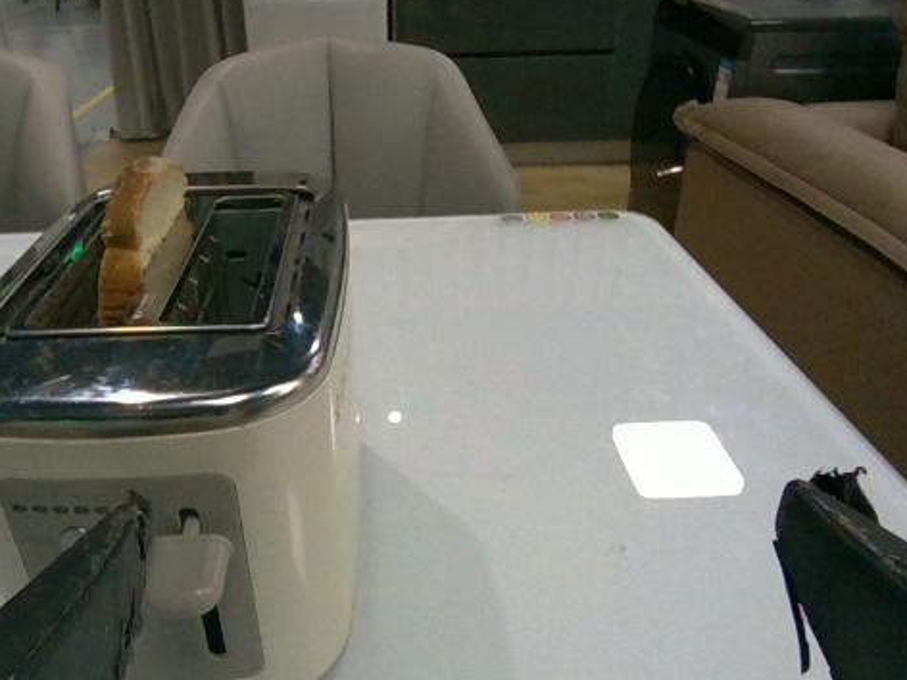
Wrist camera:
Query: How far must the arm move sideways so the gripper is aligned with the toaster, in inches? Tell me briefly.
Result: Close to 2.4 inches left.
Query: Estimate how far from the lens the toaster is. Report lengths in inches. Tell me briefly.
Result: Around 9.9 inches.
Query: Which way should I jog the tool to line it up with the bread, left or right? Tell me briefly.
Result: Left, that's it.
